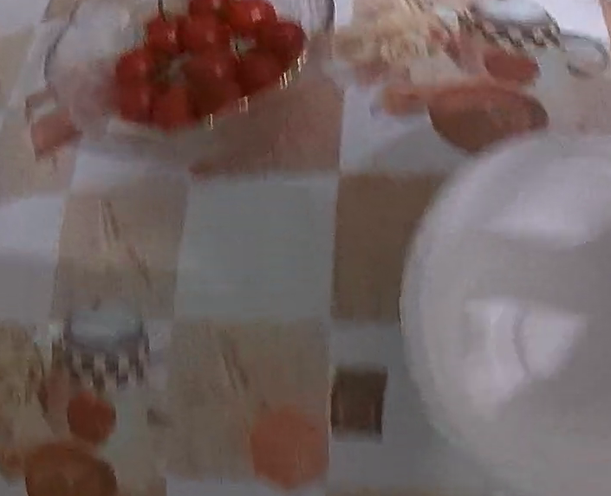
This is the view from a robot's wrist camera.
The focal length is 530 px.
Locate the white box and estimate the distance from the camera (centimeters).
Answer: This photo doesn't show any white box.
How far do you reckon the surface at x=585, y=451 is from the checkered tablecloth @ x=255, y=267? Tell me briefly.
Answer: Somewhere around 15.3cm.
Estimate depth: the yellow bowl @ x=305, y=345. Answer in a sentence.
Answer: I don't see any yellow bowl in this image.
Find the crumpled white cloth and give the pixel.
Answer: I can't tell, because I don't see any crumpled white cloth.
